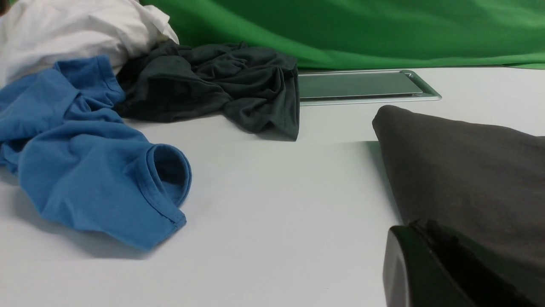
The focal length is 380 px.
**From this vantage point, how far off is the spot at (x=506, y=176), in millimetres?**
350 mm.

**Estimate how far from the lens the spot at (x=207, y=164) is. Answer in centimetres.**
42.4 cm.

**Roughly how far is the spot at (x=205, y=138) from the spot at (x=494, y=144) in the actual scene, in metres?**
0.318 m.

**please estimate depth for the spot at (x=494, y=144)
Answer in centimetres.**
38.6 cm.

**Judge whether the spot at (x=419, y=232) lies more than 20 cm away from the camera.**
No.

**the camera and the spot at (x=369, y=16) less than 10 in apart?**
No.

